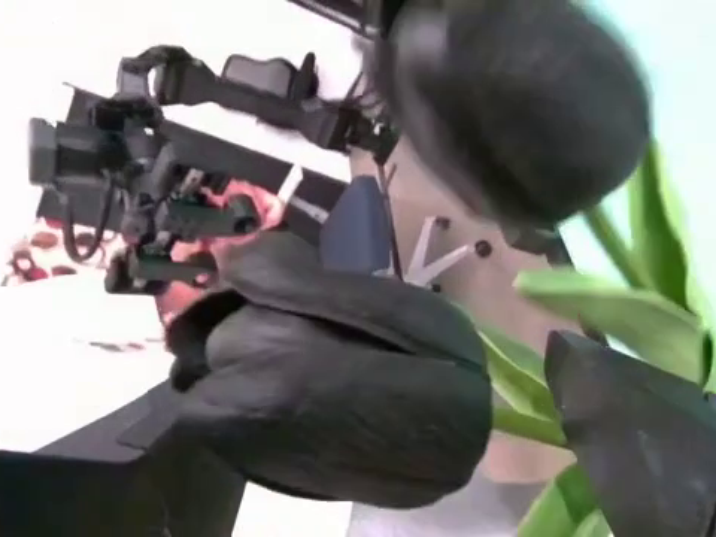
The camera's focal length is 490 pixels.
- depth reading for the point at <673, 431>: 0.07 m
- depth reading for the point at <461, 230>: 2.18 m
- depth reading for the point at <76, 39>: 3.01 m
